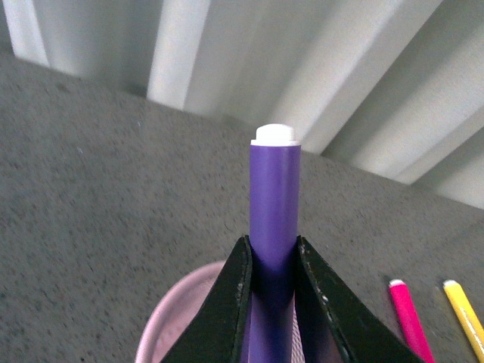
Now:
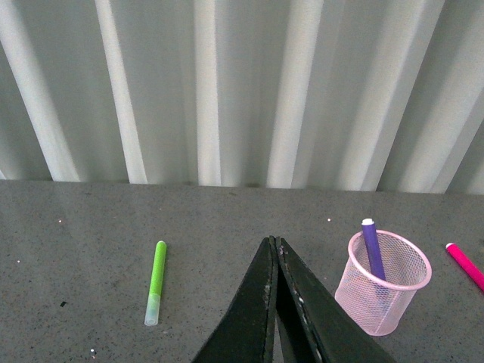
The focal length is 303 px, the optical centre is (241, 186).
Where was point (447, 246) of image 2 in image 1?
[392, 283]
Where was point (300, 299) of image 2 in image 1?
on the gripper
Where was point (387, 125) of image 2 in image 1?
[380, 44]
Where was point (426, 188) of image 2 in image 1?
[390, 172]
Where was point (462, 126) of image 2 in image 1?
out of view
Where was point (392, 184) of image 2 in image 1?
[347, 152]
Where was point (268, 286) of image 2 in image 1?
on the gripper
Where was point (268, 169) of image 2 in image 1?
[153, 64]
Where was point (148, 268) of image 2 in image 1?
out of view
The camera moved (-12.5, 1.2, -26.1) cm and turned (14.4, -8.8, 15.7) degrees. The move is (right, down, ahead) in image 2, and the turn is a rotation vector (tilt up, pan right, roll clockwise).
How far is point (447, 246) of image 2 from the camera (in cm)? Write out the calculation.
In image 1: (392, 283)
Lens distortion: small
With the camera's turn undone = (392, 283) rotated by (-14.4, 8.8, -15.7) degrees = (515, 327)
Parallax in y = 327 - 246 = 81 px
Pixels from centre = 327 - 186 = 141 px
Depth = (focal length * move down - pixels from centre * move ahead) / parallax = (303 * 1.2 - 141 * (-26.1)) / 81 = (363.6 - (-3680.1)) / 81 = 4043.7 / 81 = 49.9 cm
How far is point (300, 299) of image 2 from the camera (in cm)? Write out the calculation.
In image 1: it moves with the camera, so can't triangulate
Depth ≈ 7.0 cm
